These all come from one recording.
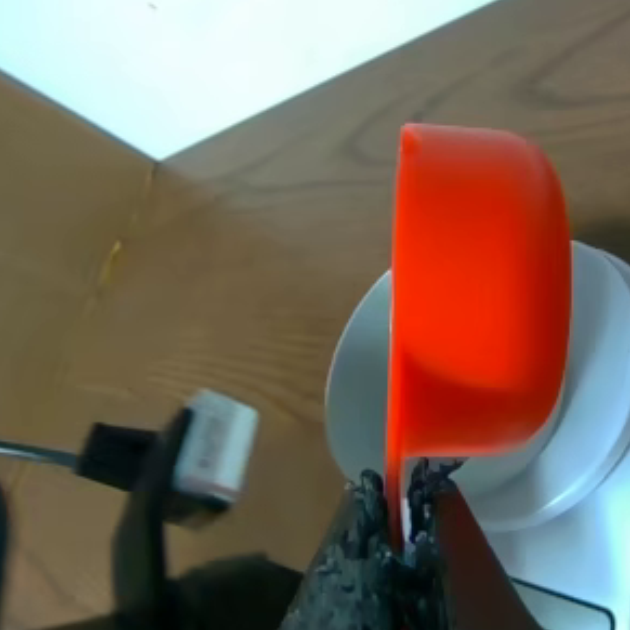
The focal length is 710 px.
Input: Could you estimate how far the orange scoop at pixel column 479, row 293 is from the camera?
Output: Roughly 9.1 centimeters.
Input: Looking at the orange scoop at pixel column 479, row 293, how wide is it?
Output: Roughly 2.5 centimeters.
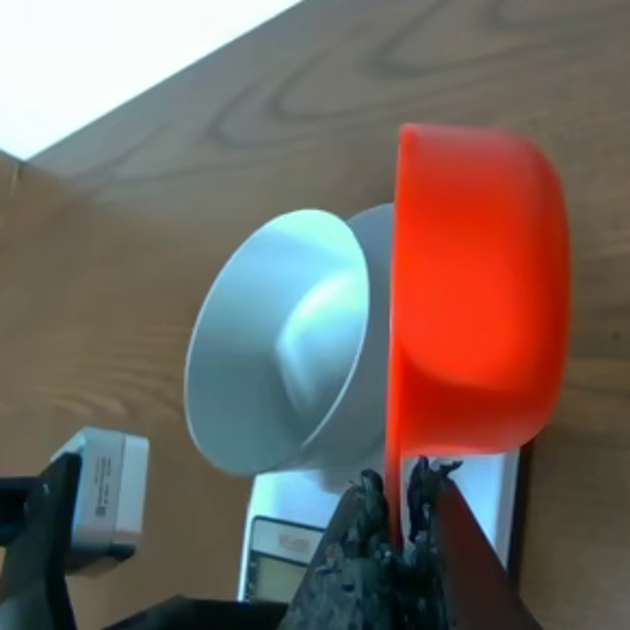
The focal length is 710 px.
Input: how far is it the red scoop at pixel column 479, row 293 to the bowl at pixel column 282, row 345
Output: Roughly 27.7 centimeters.
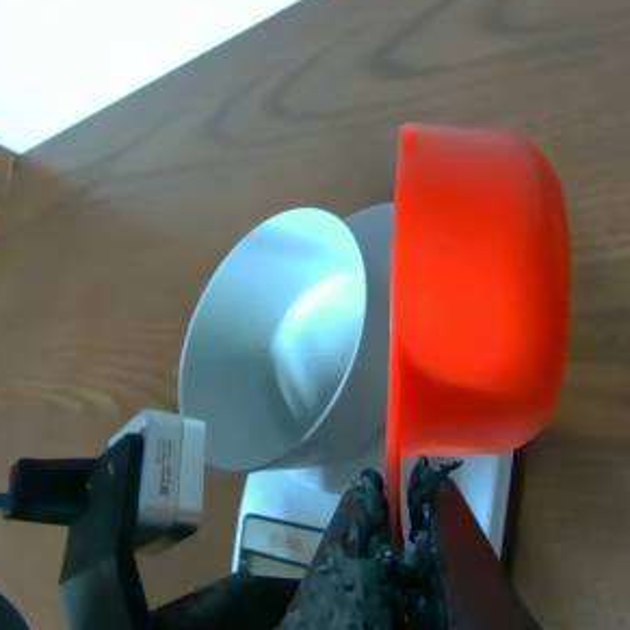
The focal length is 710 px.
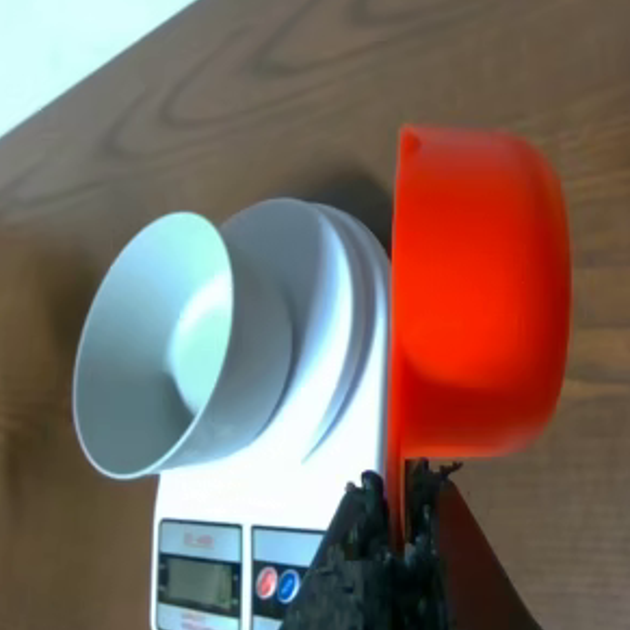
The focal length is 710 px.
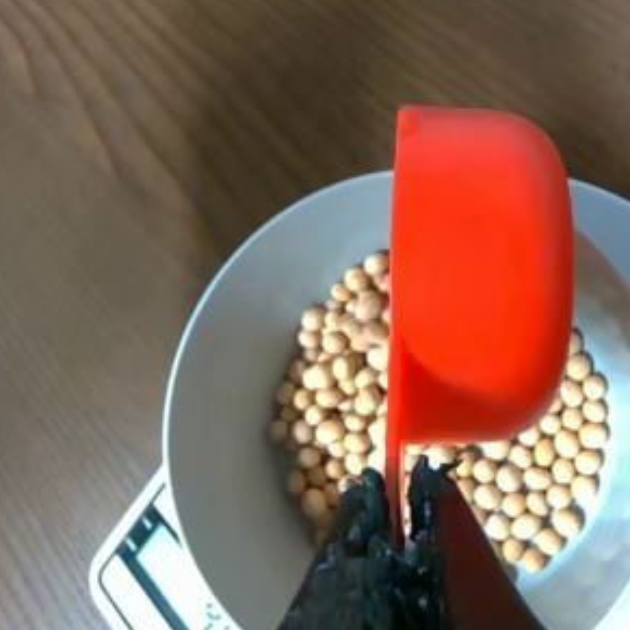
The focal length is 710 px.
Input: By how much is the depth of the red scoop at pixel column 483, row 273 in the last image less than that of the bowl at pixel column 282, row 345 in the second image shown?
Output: 26.0 centimeters.
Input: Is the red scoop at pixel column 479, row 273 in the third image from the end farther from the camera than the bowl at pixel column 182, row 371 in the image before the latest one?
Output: No.
